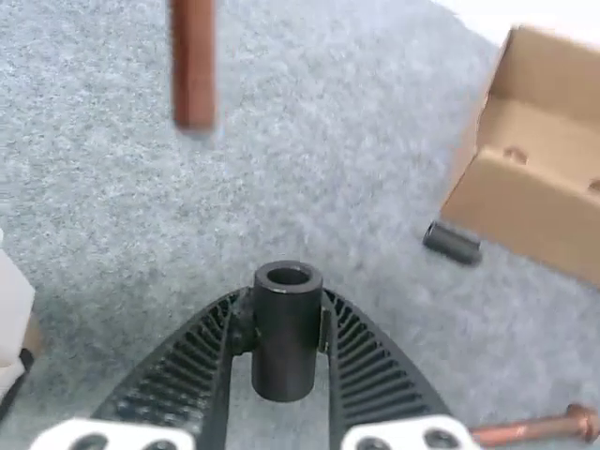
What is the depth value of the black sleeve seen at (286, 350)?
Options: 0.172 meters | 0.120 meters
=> 0.120 meters
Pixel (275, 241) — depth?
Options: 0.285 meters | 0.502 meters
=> 0.285 meters
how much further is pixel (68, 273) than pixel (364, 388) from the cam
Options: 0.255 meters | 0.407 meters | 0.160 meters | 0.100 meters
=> 0.160 meters
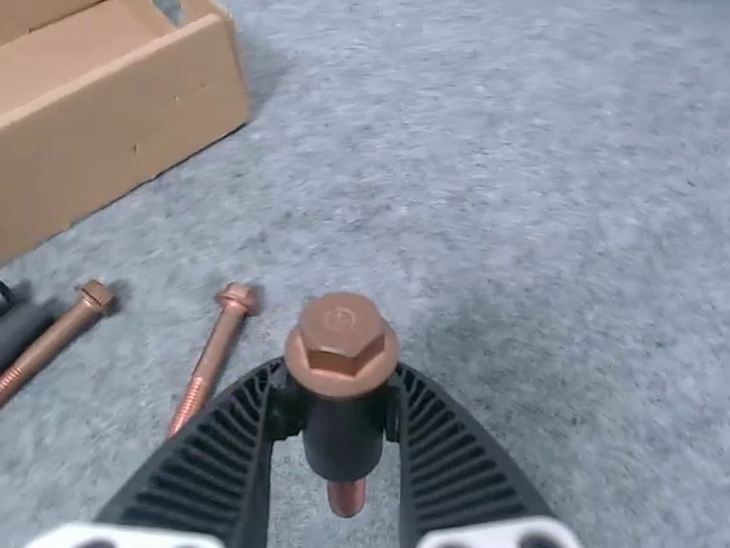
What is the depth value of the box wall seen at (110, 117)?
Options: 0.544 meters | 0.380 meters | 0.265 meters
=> 0.265 meters
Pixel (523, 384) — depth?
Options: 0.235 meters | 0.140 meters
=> 0.235 meters
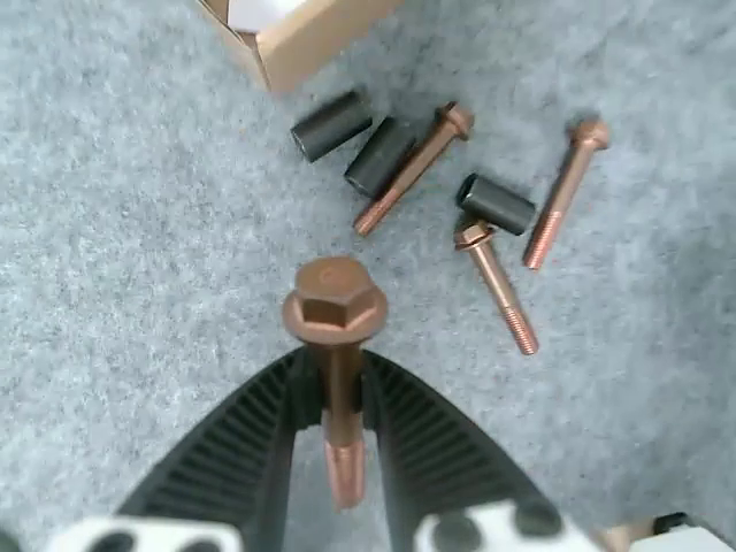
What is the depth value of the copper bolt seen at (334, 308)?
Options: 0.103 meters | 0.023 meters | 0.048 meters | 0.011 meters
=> 0.103 meters
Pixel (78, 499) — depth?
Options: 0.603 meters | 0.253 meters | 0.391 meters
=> 0.253 meters
